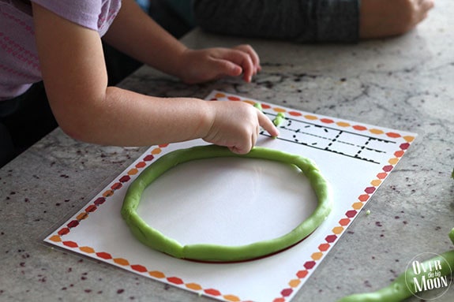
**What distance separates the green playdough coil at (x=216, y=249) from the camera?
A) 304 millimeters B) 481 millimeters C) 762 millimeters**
C

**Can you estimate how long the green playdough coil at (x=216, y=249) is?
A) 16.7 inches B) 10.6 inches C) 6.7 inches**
C

